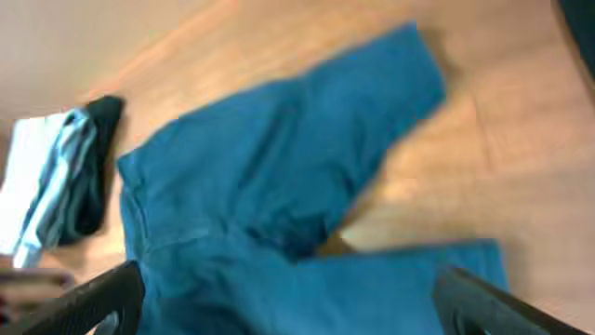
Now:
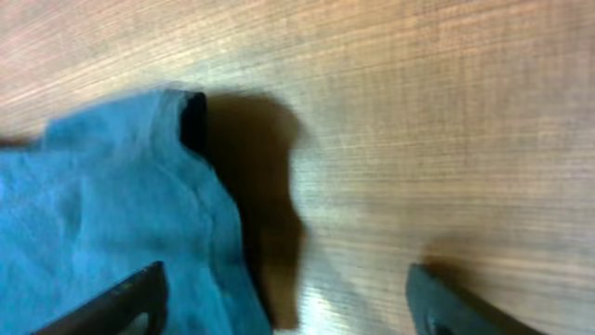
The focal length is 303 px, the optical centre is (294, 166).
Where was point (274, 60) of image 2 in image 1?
[363, 21]
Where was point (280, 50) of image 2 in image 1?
[365, 17]
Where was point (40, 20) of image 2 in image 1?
[243, 40]
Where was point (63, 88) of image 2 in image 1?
[255, 62]
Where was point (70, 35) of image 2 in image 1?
[261, 40]
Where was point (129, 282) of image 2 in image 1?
on the gripper
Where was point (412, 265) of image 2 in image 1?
moved
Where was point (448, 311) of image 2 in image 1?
on the gripper
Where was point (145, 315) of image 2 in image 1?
on the gripper
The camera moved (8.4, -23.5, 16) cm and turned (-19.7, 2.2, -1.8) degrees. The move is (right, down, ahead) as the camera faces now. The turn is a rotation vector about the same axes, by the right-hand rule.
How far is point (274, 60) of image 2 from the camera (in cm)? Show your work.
Match in image 1: (363, 21)
Lens distortion: small
Corrected for the turn = (363, 21) rotated by (19.7, -2.2, 1.8) degrees = (376, -134)
Parallax in y = -134 - 60 = -194 px
Pixels from centre = -134 - 166 = -300 px
Depth = (focal length * move down - pixels from centre * move ahead) / parallax = (303 * (-23.5) - (-300) * 16) / (-194) = (-7120.5 - (-4800)) / (-194) = -2320.5 / (-194) = 12.0 cm
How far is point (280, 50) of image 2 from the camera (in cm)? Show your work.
Match in image 1: (365, 17)
Lens distortion: small
Corrected for the turn = (365, 17) rotated by (19.7, -2.2, 1.8) degrees = (379, -141)
Parallax in y = -141 - 50 = -191 px
Pixels from centre = -141 - 166 = -307 px
Depth = (focal length * move down - pixels from centre * move ahead) / parallax = (303 * (-23.5) - (-307) * 16) / (-191) = (-7120.5 - (-4912)) / (-191) = -2208.5 / (-191) = 11.6 cm
